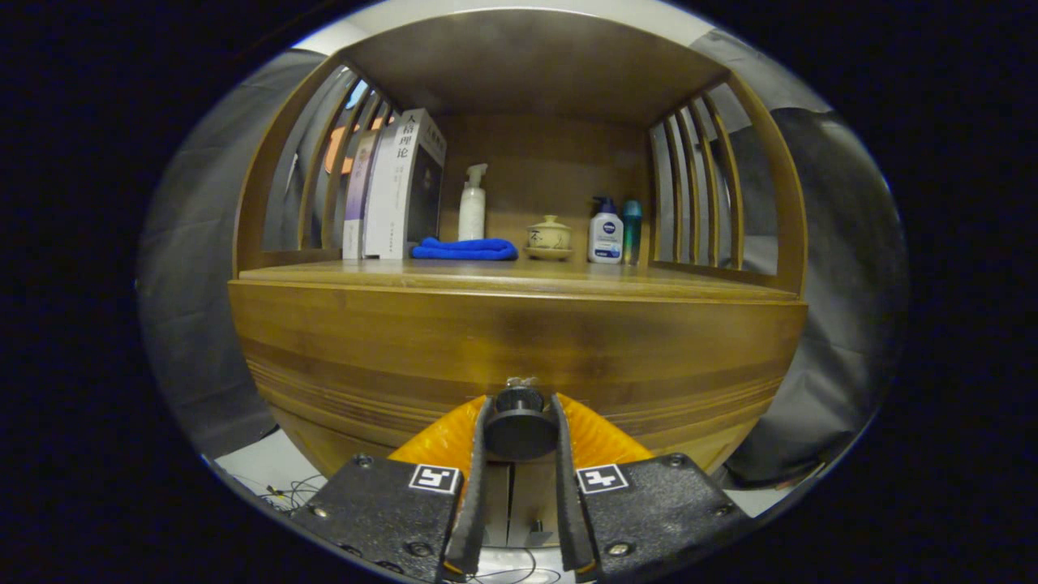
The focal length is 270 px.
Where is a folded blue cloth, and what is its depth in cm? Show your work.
Position in the image: (464, 249)
Opposite edges: (413, 249), (516, 249)
Span in pixels = 516 - 413 = 103 px
Actual span ≈ 14.0 cm
Depth = focal length · actual span / span in pixels = 270 · 14.0 / 103 = 36.7 cm
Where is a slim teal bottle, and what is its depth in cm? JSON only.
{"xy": [632, 229], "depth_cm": 46.1}
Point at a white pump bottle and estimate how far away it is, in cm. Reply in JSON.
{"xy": [472, 204], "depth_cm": 41.8}
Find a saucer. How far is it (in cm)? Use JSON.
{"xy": [551, 255], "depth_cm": 41.5}
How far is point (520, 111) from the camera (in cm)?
41.0
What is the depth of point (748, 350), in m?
0.148
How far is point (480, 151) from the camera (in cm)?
43.8
